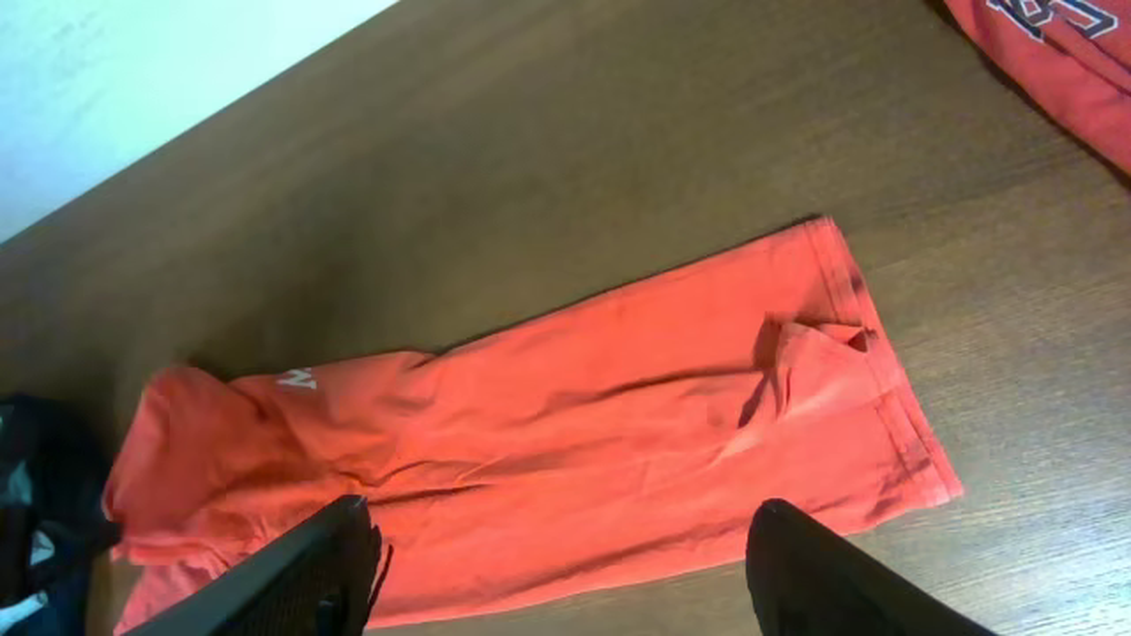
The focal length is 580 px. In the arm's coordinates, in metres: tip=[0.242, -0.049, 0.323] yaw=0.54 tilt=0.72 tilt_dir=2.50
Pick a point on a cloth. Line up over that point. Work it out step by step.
Cloth: pixel (568, 453)
Where the gripper would land: (711, 466)
Offset right in the image ≈ -0.106 m
Offset up in the image ≈ 0.008 m
Image right, in the arm's axes = (cos(yaw), sin(yaw)) = (cos(0.54), sin(0.54)) = (0.858, 0.514)
Image up, in the arm's axes = (-sin(yaw), cos(yaw)) = (-0.514, 0.858)
Move = offset right * image right + offset up * image up = -0.106 * (0.858, 0.514) + 0.008 * (-0.514, 0.858) = (-0.095, -0.048) m
Goal = tip + move = (0.242, -0.049) + (-0.095, -0.048) = (0.147, -0.097) m
Distance to move = sqrt((-0.095)^2 + (-0.048)^2) = 0.106 m
Lined up already (within 0.02 m)? 0.106 >= 0.02, so no
